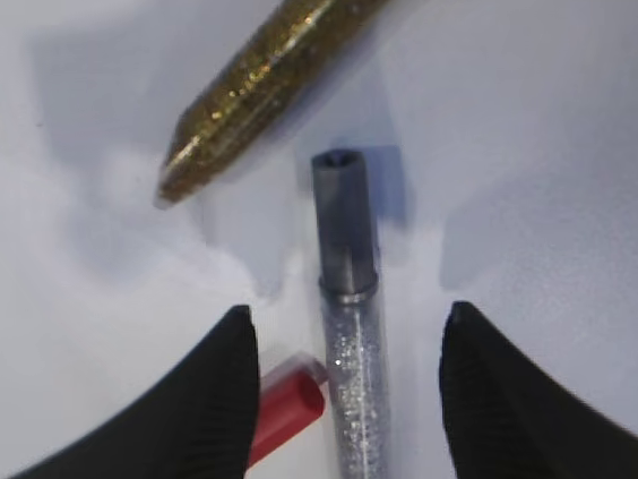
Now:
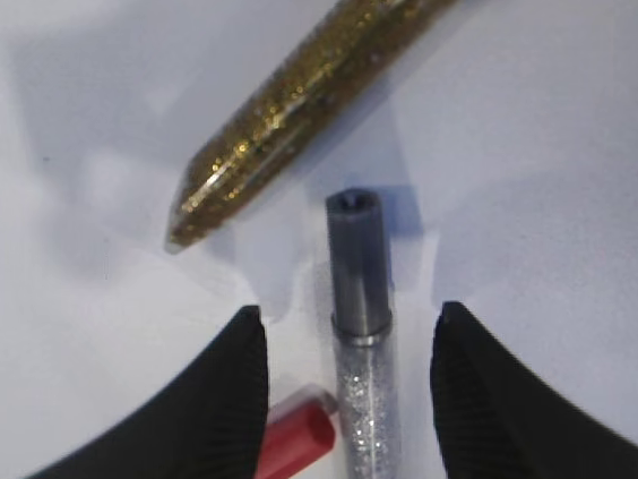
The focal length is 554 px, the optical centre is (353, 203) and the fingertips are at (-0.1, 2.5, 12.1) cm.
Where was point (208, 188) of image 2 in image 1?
[196, 142]
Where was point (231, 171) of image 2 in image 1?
[218, 124]
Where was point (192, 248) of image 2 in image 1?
[181, 205]
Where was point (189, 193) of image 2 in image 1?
[178, 148]
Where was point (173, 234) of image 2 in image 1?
[162, 189]
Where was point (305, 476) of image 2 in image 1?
[297, 443]
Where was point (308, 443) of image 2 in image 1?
[299, 409]
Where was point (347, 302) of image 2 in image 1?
[333, 259]
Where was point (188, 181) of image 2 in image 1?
[177, 136]
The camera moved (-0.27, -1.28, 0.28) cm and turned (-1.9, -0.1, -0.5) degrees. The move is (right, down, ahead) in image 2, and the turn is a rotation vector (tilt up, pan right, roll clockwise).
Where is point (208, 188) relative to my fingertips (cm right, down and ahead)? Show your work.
Match in image 1: (196, 142)
Lens distortion: small
With the camera's turn undone = (196, 142) rotated by (1.9, 0.1, 0.5) degrees = (197, 122)
Parallax in y = 122 − 188 = -66 px
Pixels from centre = 122 − 203 = -81 px
Depth = (focal length × move down − pixels from centre × move ahead) / parallax = (554 × (-1.28) − (-81) × 0.28) / (-66) = (-709.12 − (-22.68)) / (-66) = -686.44 / (-66) = 10.4 cm
Right of the camera = (x − centre x) × depth / focal length = (208 − 353) × 10.4 / 554 = -2.7 cm
Down from the camera = (y − centre y) × depth / focal length = (188 − 203) × 10.4 / 554 = -0.3 cm
Offset = (right, down, depth) − fingertips = (-2.7, -0.3, 10.4) − (-0.1, 2.5, 12.1) = (-2.6, -2.8, -1.7) cm
If I closed now, would that point be between the fingertips? no
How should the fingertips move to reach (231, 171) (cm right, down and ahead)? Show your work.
Match in image 1: (218, 124)
Lens distortion: small
With the camera's turn undone = (218, 124) rotated by (1.9, 0.1, 0.5) degrees = (219, 104)
Parallax in y = 104 − 171 = -67 px
Pixels from centre = 104 − 203 = -99 px
Depth = (focal length × move down − pixels from centre × move ahead) / parallax = (554 × (-1.28) − (-99) × 0.28) / (-67) = (-709.12 − (-27.72)) / (-67) = -681.4 / (-67) = 10.2 cm
Right of the camera = (x − centre x) × depth / focal length = (231 − 353) × 10.2 / 554 = -2.2 cm
Down from the camera = (y − centre y) × depth / focal length = (171 − 203) × 10.2 / 554 = -0.6 cm
Offset = (right, down, depth) − fingertips = (-2.2, -0.6, 10.2) − (-0.1, 2.5, 12.1) = (-2.1, -3.1, -1.9) cm
If I closed now, would that point be between the fingertips? no
